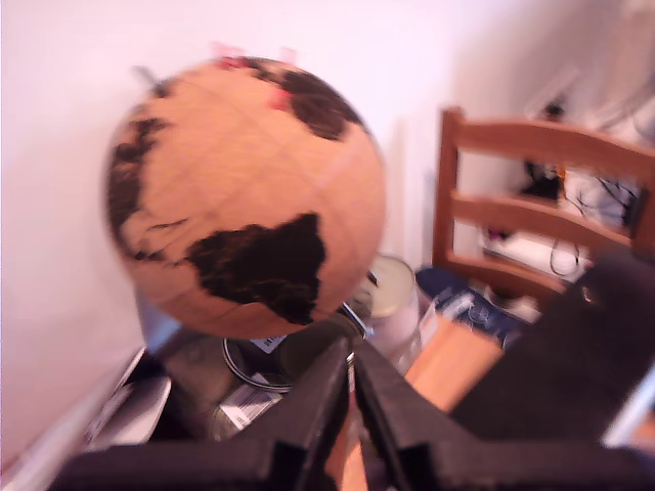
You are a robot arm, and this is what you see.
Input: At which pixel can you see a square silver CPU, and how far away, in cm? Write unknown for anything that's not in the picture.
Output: unknown
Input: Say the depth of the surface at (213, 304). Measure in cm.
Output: Roughly 33.7 cm from the viewpoint.
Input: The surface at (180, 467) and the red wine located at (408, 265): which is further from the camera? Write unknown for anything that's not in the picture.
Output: unknown
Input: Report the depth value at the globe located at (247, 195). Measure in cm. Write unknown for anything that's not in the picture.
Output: About 30.1 cm.
